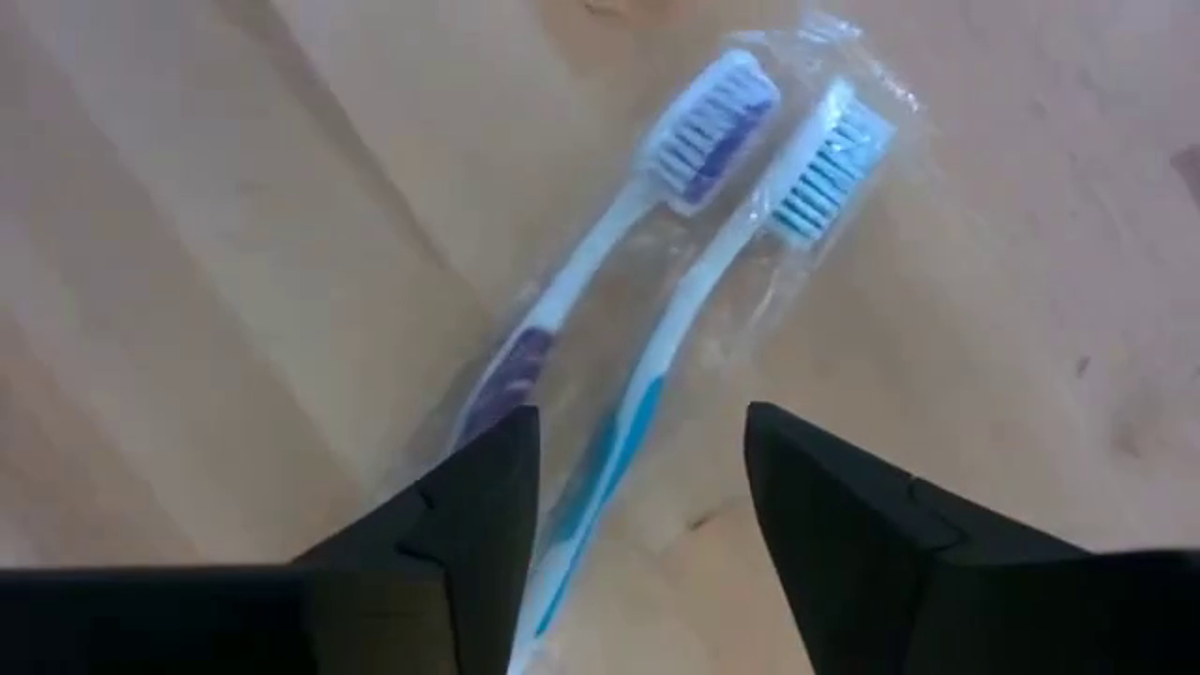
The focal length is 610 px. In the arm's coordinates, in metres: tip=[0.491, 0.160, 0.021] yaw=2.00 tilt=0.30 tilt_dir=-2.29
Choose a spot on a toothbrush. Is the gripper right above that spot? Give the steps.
Toothbrush: pixel (698, 139)
Where the gripper would land: (658, 417)
Gap right in the image ≈ 0.008 m
Gap up in the image ≈ 0.055 m
Image right, in the arm's axes = (cos(yaw), sin(yaw)) = (cos(2.00), sin(2.00)) = (-0.416, 0.909)
Image up, in the arm's axes = (-sin(yaw), cos(yaw)) = (-0.909, -0.416)
Move = gap right × image right + gap up × image up = 0.008 × (-0.416, 0.909) + 0.055 × (-0.909, -0.416) = (-0.053, -0.016) m
Target = tip + move = (0.491, 0.160) + (-0.053, -0.016) = (0.438, 0.144) m
Distance to move = √((-0.053)² + (-0.016)²) = 0.055 m
Lined up (within 0.02 m)? 0.055 ≥ 0.02, so no
